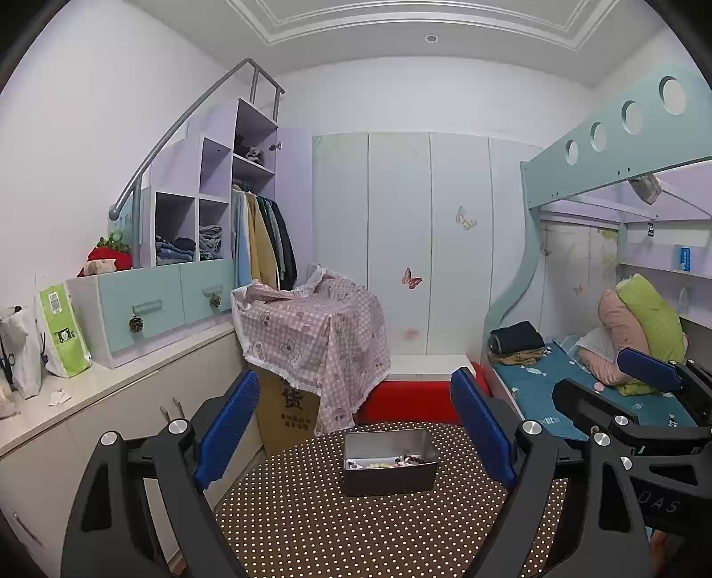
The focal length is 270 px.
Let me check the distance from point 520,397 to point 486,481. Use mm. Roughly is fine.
900 mm
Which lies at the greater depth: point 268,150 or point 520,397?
point 268,150
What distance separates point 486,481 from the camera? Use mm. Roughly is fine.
351 mm
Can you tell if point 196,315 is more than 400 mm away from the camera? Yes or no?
yes
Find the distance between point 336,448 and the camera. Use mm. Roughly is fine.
480 mm
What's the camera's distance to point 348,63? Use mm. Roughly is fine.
1503 mm
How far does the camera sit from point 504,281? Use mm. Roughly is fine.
1600 mm
